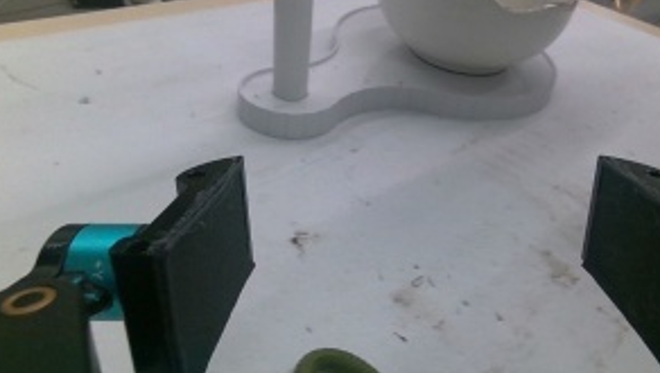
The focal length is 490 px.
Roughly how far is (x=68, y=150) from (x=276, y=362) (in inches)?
6.03

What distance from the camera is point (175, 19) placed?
38.0 centimetres

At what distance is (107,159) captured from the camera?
0.799ft

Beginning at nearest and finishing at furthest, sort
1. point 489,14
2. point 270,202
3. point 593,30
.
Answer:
point 270,202
point 489,14
point 593,30

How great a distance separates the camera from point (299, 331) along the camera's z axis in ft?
0.58

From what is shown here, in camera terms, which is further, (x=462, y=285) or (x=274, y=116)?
(x=274, y=116)

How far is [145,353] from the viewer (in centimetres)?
7.6

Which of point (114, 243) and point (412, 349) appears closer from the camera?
point (114, 243)

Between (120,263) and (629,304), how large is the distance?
0.09 m

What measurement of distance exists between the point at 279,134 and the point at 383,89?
0.07 m

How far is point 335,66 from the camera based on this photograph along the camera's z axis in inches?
12.47

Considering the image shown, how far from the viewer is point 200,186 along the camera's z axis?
0.09 meters

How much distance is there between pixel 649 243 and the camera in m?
0.08

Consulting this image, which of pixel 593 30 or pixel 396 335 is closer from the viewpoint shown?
pixel 396 335

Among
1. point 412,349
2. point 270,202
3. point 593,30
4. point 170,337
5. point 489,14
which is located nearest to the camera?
point 170,337

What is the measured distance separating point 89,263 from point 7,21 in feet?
6.82

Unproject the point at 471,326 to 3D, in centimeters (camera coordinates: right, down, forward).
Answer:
(5.4, 5.4, 18.4)

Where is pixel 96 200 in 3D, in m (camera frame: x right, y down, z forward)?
(-0.100, 0.006, 0.221)

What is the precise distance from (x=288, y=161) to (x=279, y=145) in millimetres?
14

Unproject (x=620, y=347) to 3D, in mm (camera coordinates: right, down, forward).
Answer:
(113, 63, 181)

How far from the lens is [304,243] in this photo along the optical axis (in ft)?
0.69

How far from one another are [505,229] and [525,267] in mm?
25

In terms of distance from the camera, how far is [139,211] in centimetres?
21.7
